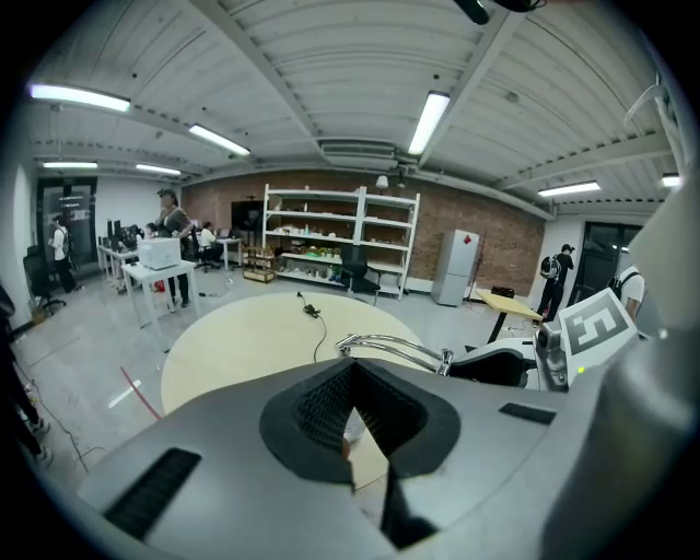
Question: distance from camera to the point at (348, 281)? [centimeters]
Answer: Around 234.7 centimeters.

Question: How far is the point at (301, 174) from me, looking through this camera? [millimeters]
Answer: It's about 3276 millimeters away.

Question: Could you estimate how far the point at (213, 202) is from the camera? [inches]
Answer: Looks like 144.2 inches.

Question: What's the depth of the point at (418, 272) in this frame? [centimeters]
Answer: 353.2 centimeters from the camera.

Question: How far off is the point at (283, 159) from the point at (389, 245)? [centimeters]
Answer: About 309.9 centimeters apart.

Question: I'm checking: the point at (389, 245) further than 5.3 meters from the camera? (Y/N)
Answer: N

